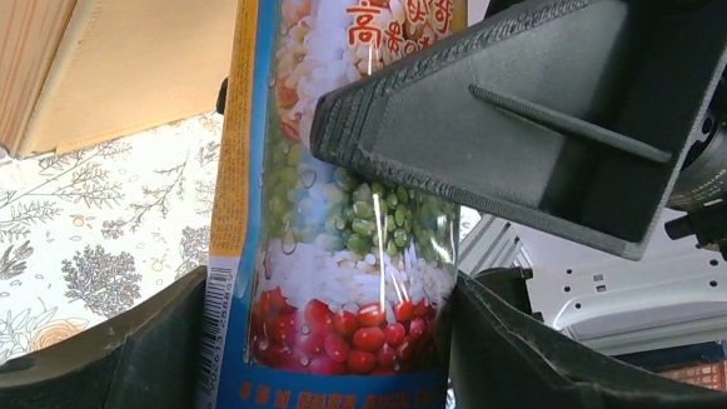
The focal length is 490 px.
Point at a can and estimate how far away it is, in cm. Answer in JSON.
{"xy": [325, 350], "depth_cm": 9.9}
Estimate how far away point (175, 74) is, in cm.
36.8
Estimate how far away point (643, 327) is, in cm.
68.6
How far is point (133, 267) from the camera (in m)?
0.405
